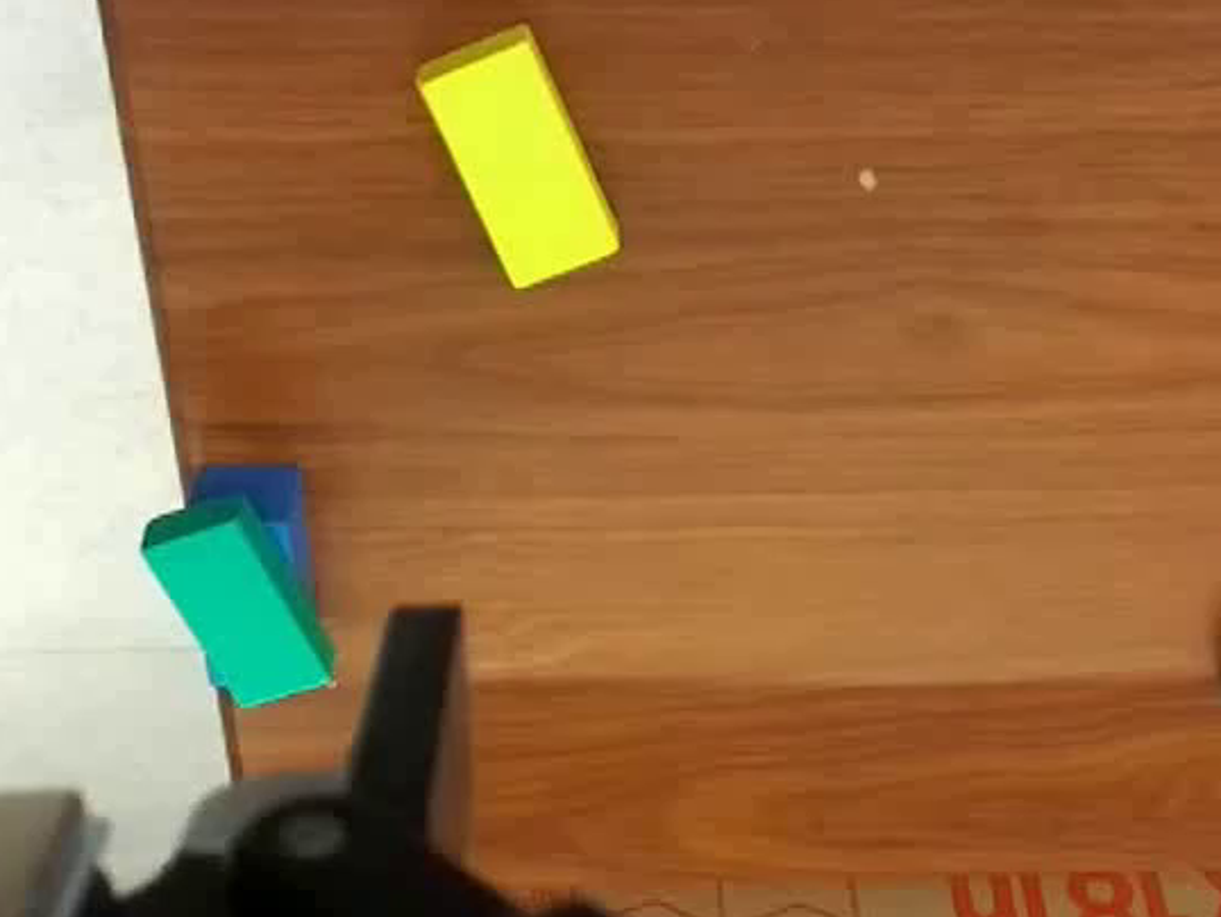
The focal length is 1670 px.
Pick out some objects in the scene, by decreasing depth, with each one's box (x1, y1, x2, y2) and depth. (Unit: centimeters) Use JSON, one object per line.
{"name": "blue block", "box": [188, 465, 313, 590], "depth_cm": 46.8}
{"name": "small green block", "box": [141, 497, 336, 708], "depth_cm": 45.4}
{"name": "yellow rectangular block", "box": [418, 25, 620, 288], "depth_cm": 40.3}

